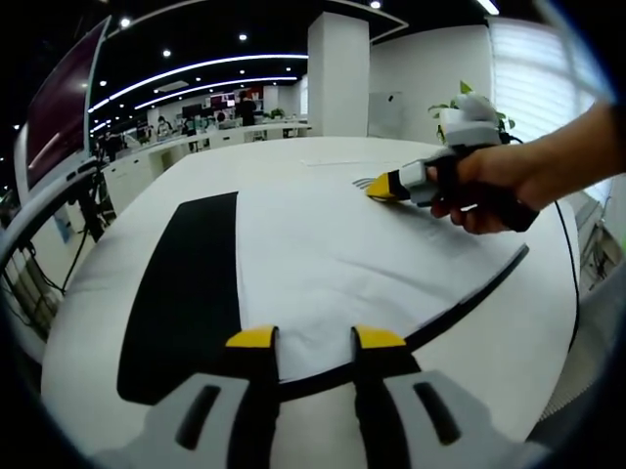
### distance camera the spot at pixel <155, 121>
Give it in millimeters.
3739

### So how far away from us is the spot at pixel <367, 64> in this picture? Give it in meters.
2.150

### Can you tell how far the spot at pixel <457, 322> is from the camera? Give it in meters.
0.118

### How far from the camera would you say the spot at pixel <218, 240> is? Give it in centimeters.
20.8

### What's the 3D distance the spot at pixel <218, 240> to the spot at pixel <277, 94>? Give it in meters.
7.279

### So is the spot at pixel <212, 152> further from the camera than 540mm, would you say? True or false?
True

